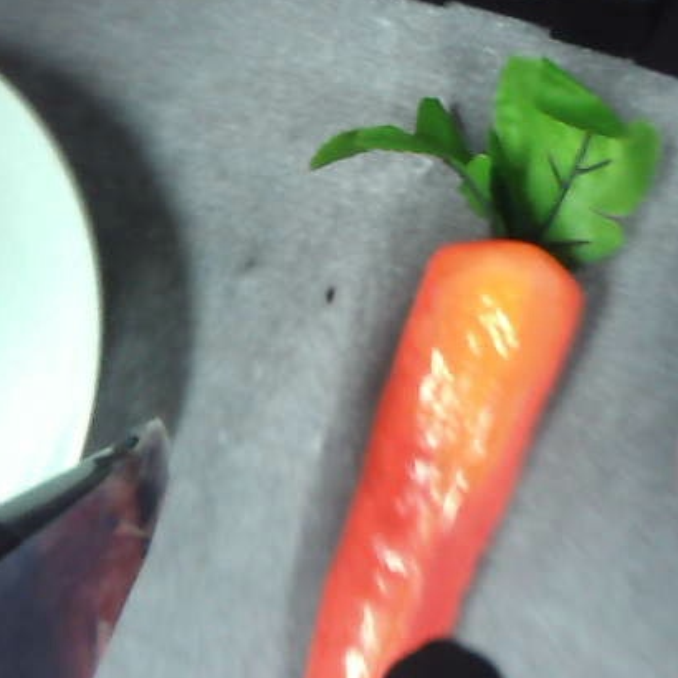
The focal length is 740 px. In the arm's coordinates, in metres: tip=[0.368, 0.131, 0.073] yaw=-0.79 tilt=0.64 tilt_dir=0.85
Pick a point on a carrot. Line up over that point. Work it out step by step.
Carrot: at (458, 409)
Where the gripper would land: (434, 458)
Error right in the picture ≈ 0.005 m
Error up in the picture ≈ 0.011 m
Picture right, in the arm's axes = (cos(yaw), sin(yaw)) = (cos(-0.79), sin(-0.79)) = (0.704, -0.710)
Picture up, in the arm's axes = (-sin(yaw), cos(yaw)) = (0.710, 0.704)
Move = error right · picture right + error up · picture up = 0.005 · (0.704, -0.710) + 0.011 · (0.710, 0.704) = (0.011, 0.004) m
Goal = tip + move = (0.368, 0.131) + (0.011, 0.004) = (0.379, 0.135) m
Distance to move = √(0.011² + 0.004²) = 0.012 m
Lined up before moving (within 0.02 m)? 0.012 < 0.02, so yes
